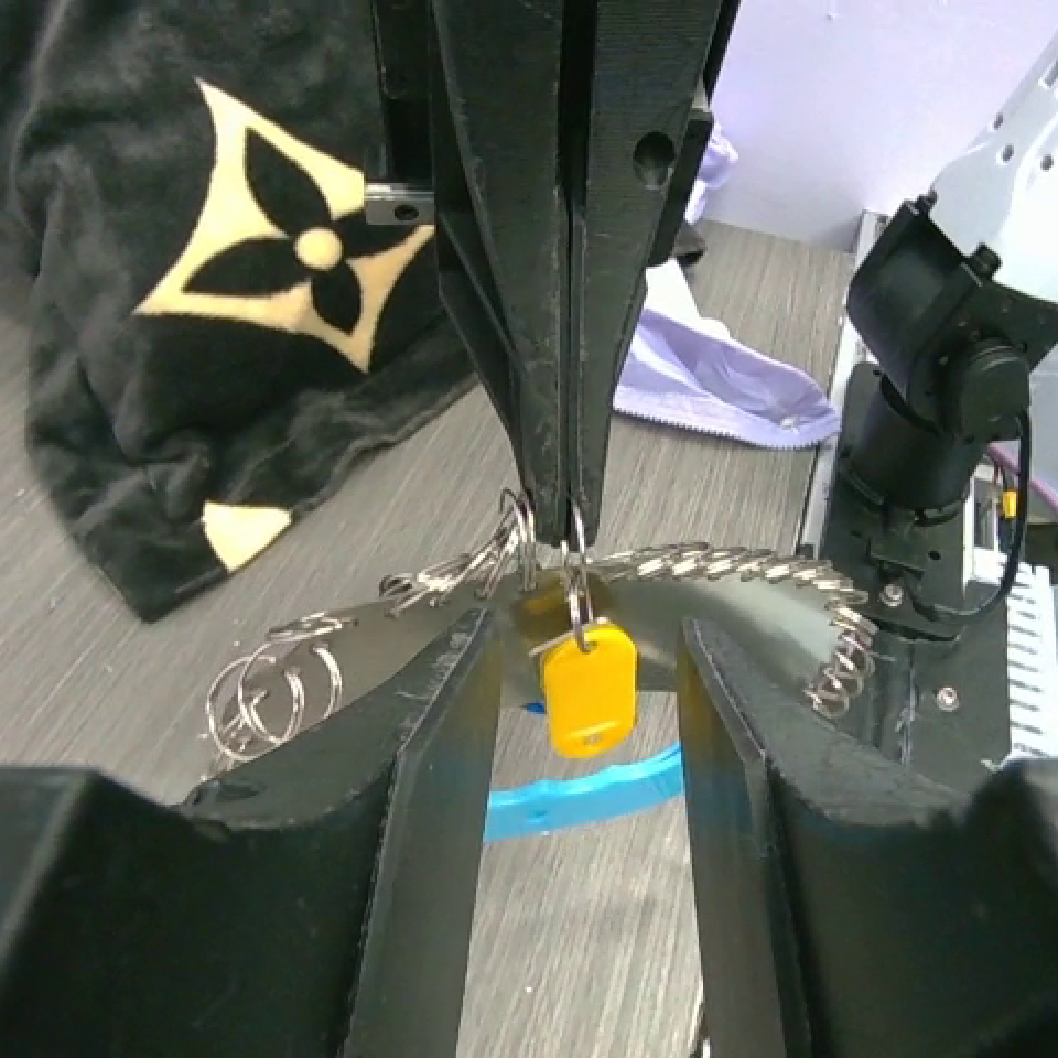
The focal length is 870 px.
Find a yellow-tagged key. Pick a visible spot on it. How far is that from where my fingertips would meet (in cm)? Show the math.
Where the fingertips would meet: pixel (584, 631), depth: about 14.9 cm
Yellow-tagged key: pixel (589, 688), depth: about 19.7 cm
Ahead = object depth - fingertip depth = 19.7 - 14.9 = 4.8 cm
Right of the fingertips: about 0.0 cm
Down from the fingertips: about 1.9 cm
Total distance = sqrt(ahead^2 + right^2 + down^2) = sqrt(4.8^2 + 0.0^2 + 1.9^2) = 5.2 cm
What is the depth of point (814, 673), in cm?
22.3
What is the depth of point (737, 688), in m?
0.11
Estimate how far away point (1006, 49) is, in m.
0.58
